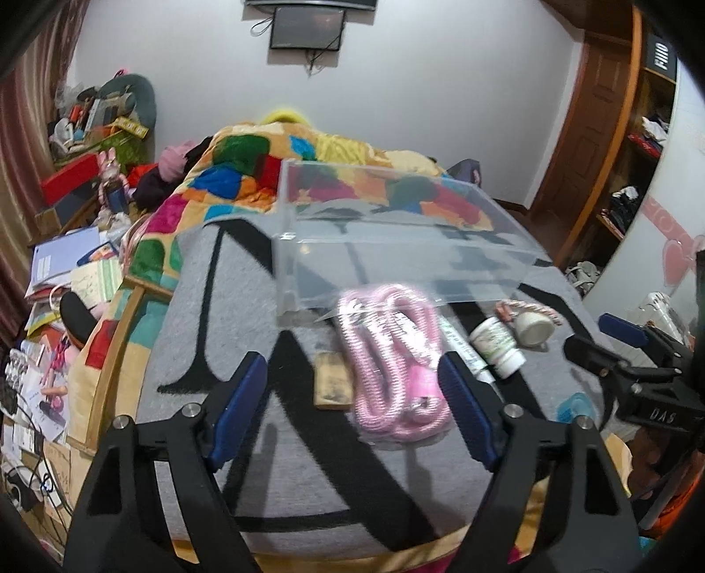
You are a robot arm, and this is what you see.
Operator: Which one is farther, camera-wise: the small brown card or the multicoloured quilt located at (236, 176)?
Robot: The multicoloured quilt.
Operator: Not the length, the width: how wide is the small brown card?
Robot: About 1.0 inches.
